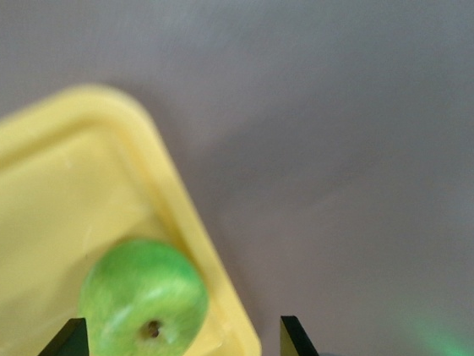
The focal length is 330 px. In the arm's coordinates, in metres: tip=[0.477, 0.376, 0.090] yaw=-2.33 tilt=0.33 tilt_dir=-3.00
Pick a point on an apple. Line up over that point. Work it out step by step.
Apple: at (143, 307)
Where the gripper would land: (175, 296)
Error right in the image ≈ -0.018 m
Error up in the image ≈ -0.001 m
Image right, in the arm's axes = (cos(yaw), sin(yaw)) = (cos(-2.33), sin(-2.33)) = (-0.688, -0.725)
Image up, in the arm's axes = (-sin(yaw), cos(yaw)) = (0.725, -0.688)
Move = error right × image right + error up × image up = -0.018 × (-0.688, -0.725) + (-0.001) × (0.725, -0.688) = (0.012, 0.014) m
Goal = tip + move = (0.477, 0.376) + (0.012, 0.014) = (0.489, 0.390) m
Distance to move = √(0.012² + 0.014²) = 0.018 m
Lined up already (within 0.02 m)? 0.018 < 0.02, so yes
